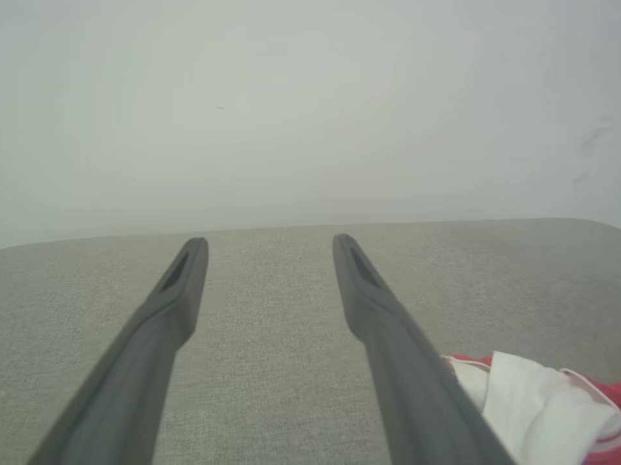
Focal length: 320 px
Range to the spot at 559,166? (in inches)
29.7
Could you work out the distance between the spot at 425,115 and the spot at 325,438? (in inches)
23.1
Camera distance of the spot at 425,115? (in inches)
24.7
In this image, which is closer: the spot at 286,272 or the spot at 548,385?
spot at 548,385
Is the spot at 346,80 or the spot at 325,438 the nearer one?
spot at 325,438
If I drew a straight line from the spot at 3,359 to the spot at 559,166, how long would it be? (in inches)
39.9
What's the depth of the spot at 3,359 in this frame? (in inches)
9.7
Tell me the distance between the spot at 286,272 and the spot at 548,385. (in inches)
9.9
